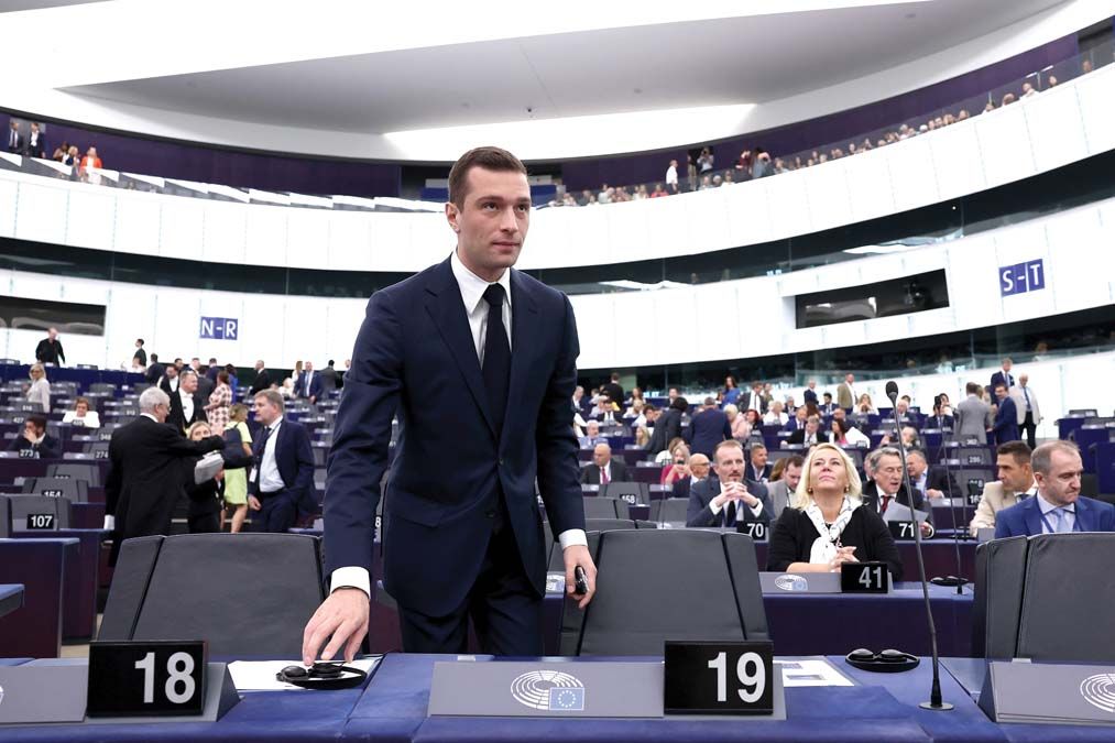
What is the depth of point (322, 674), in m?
1.498
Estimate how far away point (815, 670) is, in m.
1.607
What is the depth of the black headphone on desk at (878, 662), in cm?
168.8
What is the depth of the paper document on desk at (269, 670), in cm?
159.8
